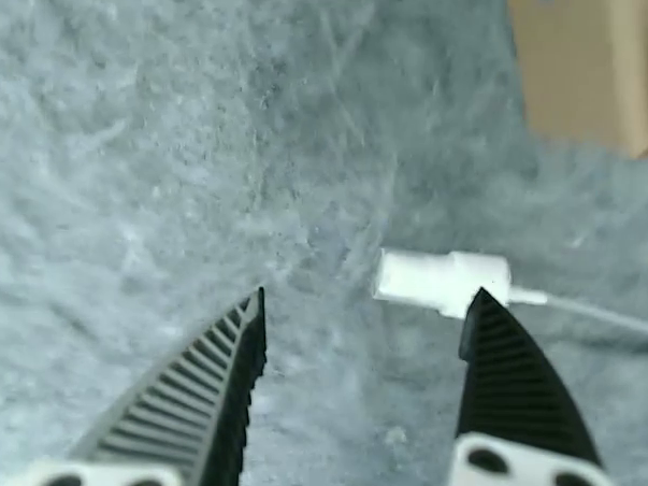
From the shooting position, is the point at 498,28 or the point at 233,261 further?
the point at 233,261

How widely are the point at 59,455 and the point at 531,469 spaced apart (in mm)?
183

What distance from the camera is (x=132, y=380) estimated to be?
7.05 inches

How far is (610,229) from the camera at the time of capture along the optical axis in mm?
165

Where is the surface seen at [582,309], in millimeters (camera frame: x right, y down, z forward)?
(91, 23, 172)

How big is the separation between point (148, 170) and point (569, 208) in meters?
0.140

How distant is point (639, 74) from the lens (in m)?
0.100

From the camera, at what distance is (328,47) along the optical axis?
15.1 cm

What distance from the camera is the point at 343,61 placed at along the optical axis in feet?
0.500

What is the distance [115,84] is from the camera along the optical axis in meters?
0.154

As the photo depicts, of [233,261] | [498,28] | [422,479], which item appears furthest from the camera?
[422,479]

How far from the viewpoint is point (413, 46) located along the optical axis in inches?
5.95

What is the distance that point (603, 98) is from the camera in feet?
0.357

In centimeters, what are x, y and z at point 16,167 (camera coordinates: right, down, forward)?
(-10.2, -2.5, 16.1)

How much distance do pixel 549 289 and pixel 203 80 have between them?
0.136 metres

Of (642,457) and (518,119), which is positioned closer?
(518,119)
